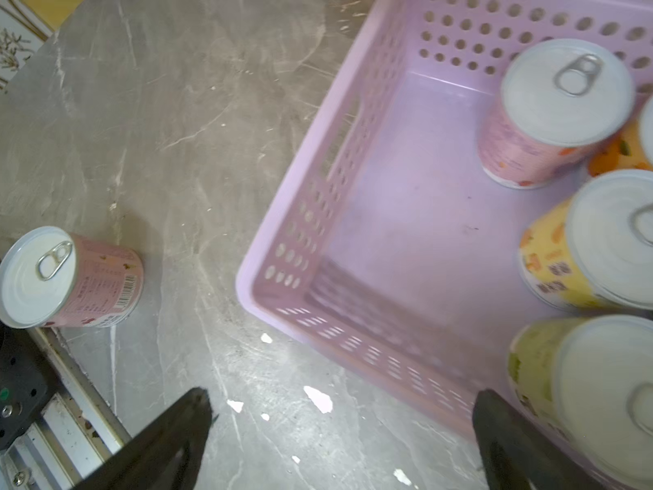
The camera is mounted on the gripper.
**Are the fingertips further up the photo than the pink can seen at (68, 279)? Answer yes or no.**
No

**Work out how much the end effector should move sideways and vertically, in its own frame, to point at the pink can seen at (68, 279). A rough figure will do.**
Left: 21 cm / down: 3 cm

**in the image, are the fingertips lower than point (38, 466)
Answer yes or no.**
No

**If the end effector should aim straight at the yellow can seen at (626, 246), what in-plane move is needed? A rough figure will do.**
Right: 16 cm / up: 2 cm

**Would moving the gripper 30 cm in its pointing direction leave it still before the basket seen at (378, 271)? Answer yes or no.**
No

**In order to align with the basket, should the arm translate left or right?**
Right

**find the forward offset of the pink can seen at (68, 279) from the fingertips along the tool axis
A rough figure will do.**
11 cm

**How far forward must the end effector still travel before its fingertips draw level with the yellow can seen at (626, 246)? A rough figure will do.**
8 cm

